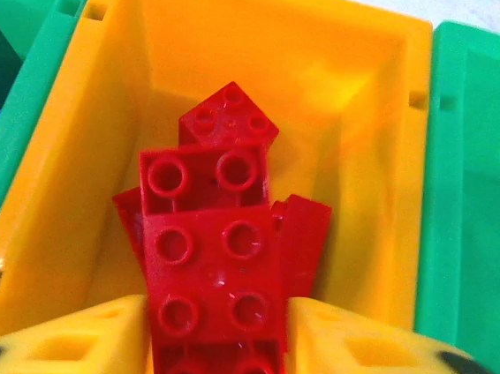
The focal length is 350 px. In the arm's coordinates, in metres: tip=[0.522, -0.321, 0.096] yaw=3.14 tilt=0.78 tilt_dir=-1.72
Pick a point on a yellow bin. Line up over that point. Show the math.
Yellow bin: pixel (359, 85)
Spot straight below the gripper: (219, 314)
Gap right in the picture ≈ 0.064 m
Gap up in the picture ≈ 0.095 m
Picture right, in the arm's axes = (cos(yaw), sin(yaw)) = (cos(3.14), sin(3.14)) = (-1.000, 0.002)
Picture up, in the arm's axes = (-sin(yaw), cos(yaw)) = (-0.002, -1.000)
Move = gap right * picture right + gap up * picture up = 0.064 * (-1.000, 0.002) + 0.095 * (-0.002, -1.000) = (-0.064, -0.095) m
Goal = tip + move = (0.522, -0.321) + (-0.064, -0.095) = (0.458, -0.416) m
Length of the move = sqrt((-0.064)^2 + (-0.095)^2) = 0.115 m
Lined up to begin with (within 0.02 m)? 0.115 >= 0.02, so no
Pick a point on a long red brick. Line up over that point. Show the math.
Long red brick: pixel (208, 261)
Spot straight below the gripper: (219, 314)
Gap right in the picture ≈ -0.005 m
Gap up in the picture ≈ 0.013 m
Picture right, in the arm's axes = (cos(yaw), sin(yaw)) = (cos(3.14), sin(3.14)) = (-1.000, 0.002)
Picture up, in the arm's axes = (-sin(yaw), cos(yaw)) = (-0.002, -1.000)
Move = gap right * picture right + gap up * picture up = -0.005 * (-1.000, 0.002) + 0.013 * (-0.002, -1.000) = (0.005, -0.013) m
Goal = tip + move = (0.522, -0.321) + (0.005, -0.013) = (0.527, -0.334) m
Length of the move = sqrt(0.005^2 + (-0.013)^2) = 0.014 m
Lined up to begin with (within 0.02 m)? 0.014 < 0.02, so yes
